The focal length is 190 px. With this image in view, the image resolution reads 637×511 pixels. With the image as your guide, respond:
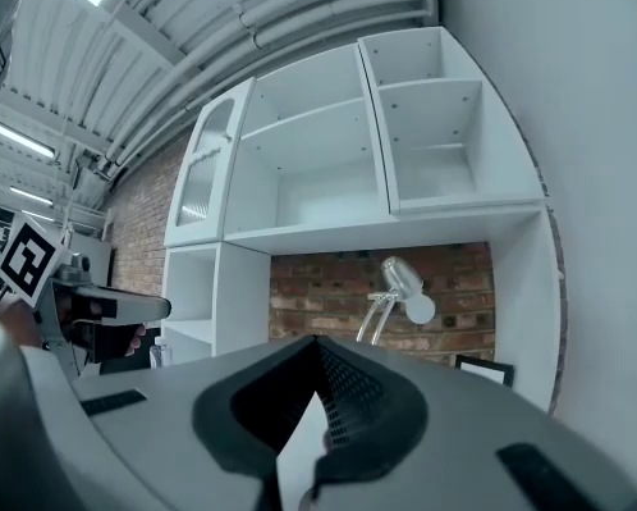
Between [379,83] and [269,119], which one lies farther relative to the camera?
[269,119]

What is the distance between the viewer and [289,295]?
0.70m

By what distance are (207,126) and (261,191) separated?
1.220 feet

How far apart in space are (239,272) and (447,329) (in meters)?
0.63

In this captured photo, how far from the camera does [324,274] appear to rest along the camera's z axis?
66.7cm

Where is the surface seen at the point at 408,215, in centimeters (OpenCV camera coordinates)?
(15.3, -6.6, 30.5)

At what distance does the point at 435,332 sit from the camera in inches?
20.07

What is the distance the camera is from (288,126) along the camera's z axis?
46.4 cm

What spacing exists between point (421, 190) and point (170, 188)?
1638 millimetres

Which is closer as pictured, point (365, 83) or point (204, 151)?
point (365, 83)

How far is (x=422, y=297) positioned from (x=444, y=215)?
14.0 cm

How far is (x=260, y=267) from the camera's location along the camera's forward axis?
608 mm

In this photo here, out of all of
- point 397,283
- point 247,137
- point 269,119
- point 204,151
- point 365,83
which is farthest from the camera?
point 269,119

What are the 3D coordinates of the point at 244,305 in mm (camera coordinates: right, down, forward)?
(-210, 144, 528)

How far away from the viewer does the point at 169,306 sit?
0.20 meters

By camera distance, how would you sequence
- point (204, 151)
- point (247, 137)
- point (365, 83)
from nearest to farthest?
1. point (365, 83)
2. point (247, 137)
3. point (204, 151)

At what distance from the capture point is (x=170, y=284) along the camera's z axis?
546 millimetres

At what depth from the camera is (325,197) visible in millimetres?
639

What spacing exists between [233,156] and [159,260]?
43.72 inches

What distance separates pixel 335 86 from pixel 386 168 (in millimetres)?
549

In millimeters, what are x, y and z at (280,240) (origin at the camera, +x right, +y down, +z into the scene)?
(-90, -36, 452)

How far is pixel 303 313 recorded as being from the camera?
0.68 m

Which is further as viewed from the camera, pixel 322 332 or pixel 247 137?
pixel 322 332
